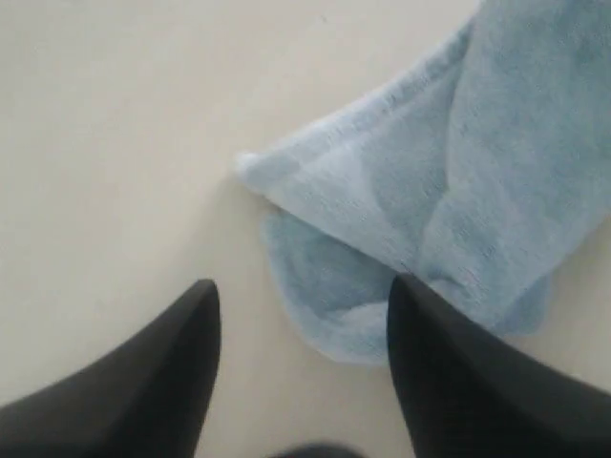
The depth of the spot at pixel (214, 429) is 11.7 in.
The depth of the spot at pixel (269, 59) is 14.1 in.
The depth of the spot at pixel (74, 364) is 12.2 in.
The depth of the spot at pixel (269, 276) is 12.7 in.
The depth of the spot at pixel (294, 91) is 13.9 in.
